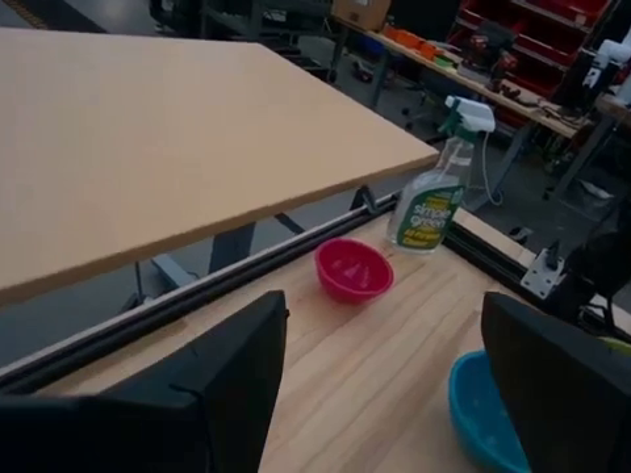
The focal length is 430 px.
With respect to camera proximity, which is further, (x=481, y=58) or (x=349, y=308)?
(x=481, y=58)

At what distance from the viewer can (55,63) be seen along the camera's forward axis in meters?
0.908

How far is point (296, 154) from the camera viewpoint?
880mm

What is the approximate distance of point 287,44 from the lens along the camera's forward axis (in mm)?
4204

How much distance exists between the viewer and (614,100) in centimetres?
242.7

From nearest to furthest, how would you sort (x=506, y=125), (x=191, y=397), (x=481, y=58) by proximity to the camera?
(x=191, y=397)
(x=481, y=58)
(x=506, y=125)

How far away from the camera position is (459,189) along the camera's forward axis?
27.64 inches

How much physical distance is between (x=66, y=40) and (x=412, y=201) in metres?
0.881

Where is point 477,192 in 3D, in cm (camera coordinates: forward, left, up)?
(333.8, -131.5, 35.7)

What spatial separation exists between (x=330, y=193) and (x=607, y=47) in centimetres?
251.1

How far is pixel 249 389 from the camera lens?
0.076 meters

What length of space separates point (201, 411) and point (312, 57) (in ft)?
15.540

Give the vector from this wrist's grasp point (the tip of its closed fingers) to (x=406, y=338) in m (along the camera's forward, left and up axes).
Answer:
(0.489, -0.110, -0.125)

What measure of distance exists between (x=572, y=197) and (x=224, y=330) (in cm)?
416.8

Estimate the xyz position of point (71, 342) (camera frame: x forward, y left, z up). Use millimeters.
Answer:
(448, 244, -106)

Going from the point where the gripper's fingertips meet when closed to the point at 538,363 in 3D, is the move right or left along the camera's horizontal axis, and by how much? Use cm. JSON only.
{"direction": "right", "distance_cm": 2.2}

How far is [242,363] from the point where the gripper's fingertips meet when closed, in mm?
48

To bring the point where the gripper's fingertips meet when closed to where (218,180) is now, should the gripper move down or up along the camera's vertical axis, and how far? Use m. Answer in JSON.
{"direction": "up", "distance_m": 0.112}

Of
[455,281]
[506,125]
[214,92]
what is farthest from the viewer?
[506,125]

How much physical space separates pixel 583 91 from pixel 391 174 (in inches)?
100.29

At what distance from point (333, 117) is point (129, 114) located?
0.496 metres

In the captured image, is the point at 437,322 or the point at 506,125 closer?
the point at 437,322

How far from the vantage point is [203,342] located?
3.02 inches

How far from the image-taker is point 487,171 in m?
3.593

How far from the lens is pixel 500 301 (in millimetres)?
95

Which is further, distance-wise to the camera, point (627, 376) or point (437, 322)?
point (437, 322)

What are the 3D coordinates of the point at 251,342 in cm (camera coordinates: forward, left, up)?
(7.7, 1.1, -1.9)
